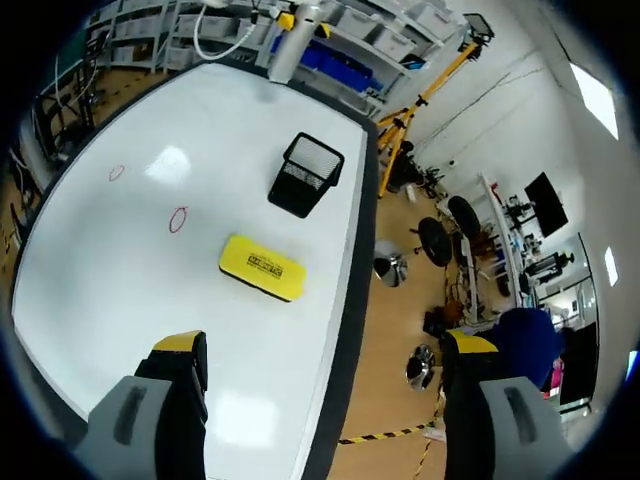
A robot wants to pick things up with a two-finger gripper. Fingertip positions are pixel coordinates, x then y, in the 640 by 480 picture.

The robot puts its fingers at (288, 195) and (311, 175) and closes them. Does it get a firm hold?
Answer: Yes

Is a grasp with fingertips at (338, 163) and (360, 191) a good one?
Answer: No

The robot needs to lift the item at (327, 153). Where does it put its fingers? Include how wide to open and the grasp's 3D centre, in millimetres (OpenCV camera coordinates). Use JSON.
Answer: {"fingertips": [[273, 166], [330, 195]], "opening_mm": 90, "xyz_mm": [-31, -88, 281]}

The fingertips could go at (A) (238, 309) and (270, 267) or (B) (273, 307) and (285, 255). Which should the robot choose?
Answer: B

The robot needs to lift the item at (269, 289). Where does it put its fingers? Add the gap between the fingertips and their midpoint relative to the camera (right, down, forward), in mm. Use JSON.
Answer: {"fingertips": [[238, 294], [266, 244]], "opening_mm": 81, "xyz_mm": [-95, 31, 265]}

